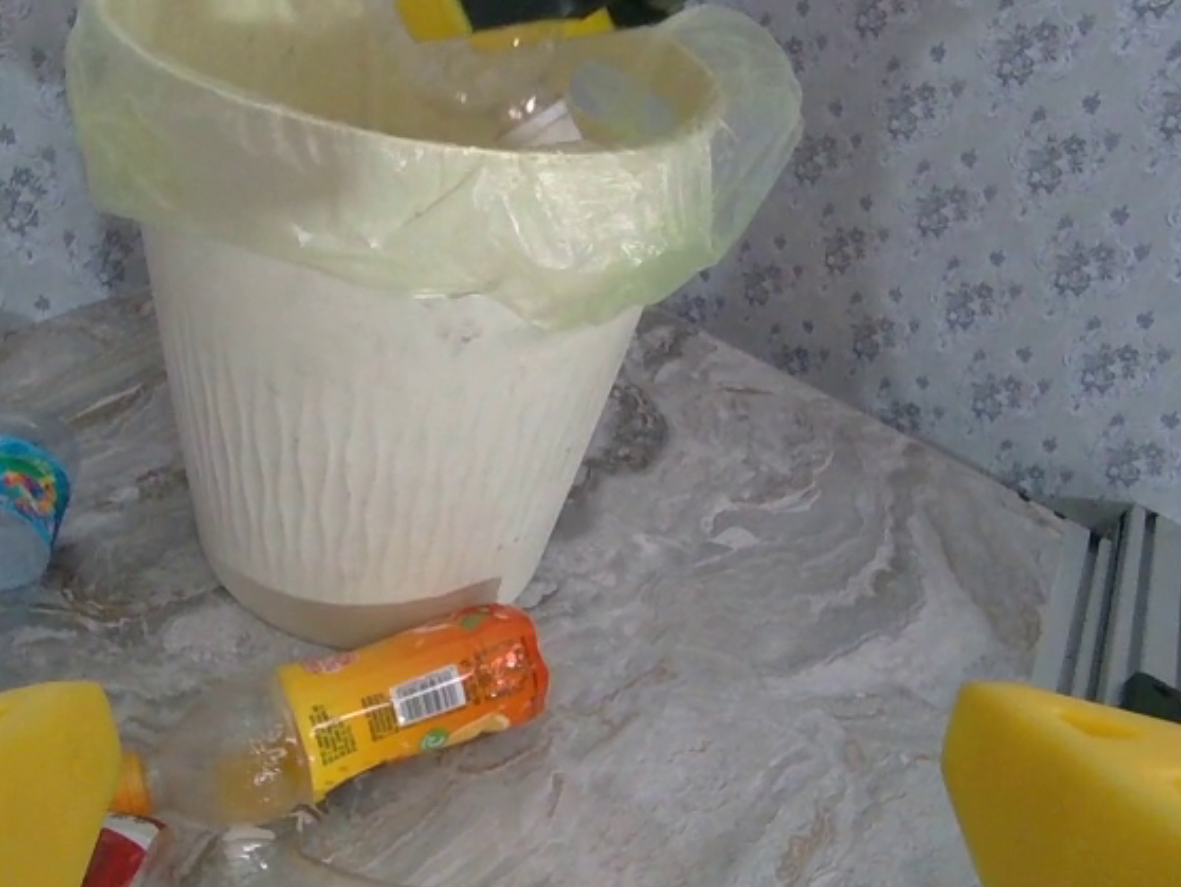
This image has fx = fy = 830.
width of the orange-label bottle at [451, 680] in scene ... 5.4 cm.
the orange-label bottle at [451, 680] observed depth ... 38.8 cm.
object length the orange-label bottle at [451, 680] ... 11.8 cm.
